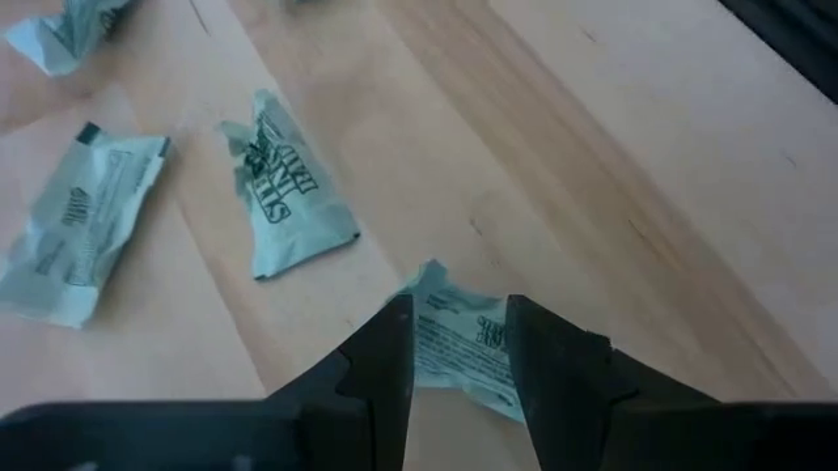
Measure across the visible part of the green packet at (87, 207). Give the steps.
Actual size ≈ 5.9 cm
Endpoints: (34, 317), (122, 137)
Size in pixels = √((122 − 34)² + (317 − 137)²) = 200 px
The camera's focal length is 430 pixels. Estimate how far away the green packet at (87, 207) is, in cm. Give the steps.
Depth = focal length × actual size ÷ size in pixels = 430 × 5.9 ÷ 200 = 12.7 cm
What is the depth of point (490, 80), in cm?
13.8
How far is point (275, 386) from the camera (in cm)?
11.3
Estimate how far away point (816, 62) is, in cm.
13.4
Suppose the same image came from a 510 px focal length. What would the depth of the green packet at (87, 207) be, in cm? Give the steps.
Depth = focal length × actual size ÷ size in pixels = 510 × 5.9 ÷ 200 = 15.0 cm
